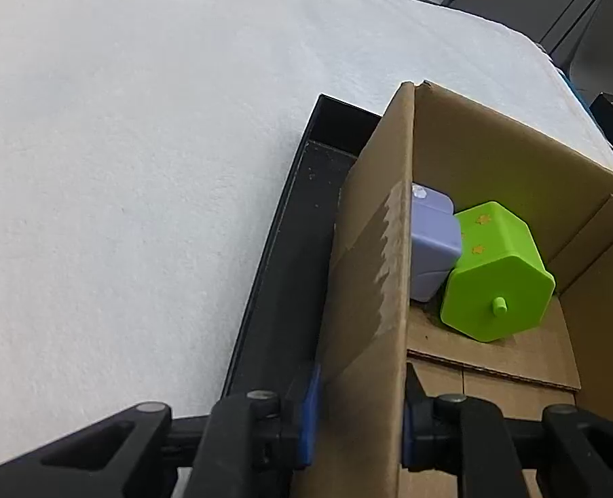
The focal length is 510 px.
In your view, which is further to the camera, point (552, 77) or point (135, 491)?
point (552, 77)

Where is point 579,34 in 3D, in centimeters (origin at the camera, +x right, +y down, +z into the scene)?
(38.2, -31.2, 59.9)

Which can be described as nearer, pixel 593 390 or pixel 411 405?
pixel 411 405

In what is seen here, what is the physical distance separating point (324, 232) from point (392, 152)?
89 mm

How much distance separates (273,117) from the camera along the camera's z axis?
0.30m

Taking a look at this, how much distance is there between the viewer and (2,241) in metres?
0.20

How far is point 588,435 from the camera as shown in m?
0.08

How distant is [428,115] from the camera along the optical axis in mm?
202

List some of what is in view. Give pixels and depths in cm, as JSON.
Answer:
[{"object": "green block", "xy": [499, 284], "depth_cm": 20.8}, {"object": "white bedcover", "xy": [58, 176], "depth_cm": 22.4}, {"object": "lilac block", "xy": [432, 243], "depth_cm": 20.6}]

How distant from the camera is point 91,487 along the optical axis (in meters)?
0.07

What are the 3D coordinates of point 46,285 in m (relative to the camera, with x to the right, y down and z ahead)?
(-0.110, 0.015, 0.192)

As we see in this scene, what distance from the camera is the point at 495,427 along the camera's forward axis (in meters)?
0.08

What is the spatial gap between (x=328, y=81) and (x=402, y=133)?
0.19 m

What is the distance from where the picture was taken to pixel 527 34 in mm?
1147

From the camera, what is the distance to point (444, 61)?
41.7cm

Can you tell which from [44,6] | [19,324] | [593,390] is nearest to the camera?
[19,324]

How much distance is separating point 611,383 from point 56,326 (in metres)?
0.25

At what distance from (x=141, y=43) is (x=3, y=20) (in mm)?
104
